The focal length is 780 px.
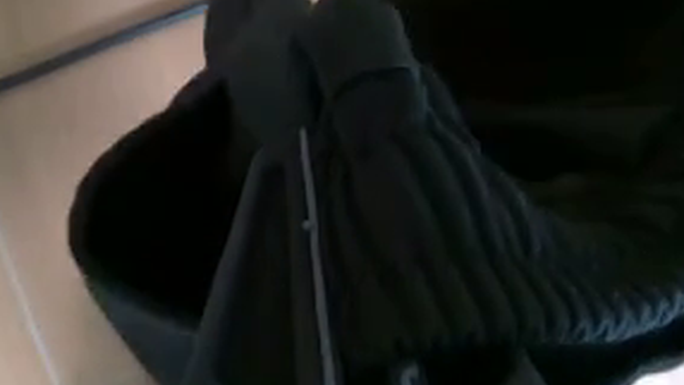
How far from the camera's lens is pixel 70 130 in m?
1.22

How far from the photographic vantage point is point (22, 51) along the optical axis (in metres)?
1.20

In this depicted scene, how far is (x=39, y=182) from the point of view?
47.53 inches

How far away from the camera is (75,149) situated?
121.8 centimetres

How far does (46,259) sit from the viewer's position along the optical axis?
1209mm

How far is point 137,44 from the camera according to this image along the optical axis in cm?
124.1
